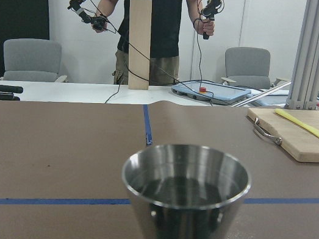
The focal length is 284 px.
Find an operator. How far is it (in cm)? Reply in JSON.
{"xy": [166, 30], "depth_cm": 156.3}
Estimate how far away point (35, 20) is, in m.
2.26
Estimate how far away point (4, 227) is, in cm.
27.6
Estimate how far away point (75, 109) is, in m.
0.65
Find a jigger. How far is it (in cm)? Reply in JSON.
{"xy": [186, 194], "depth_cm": 23.9}
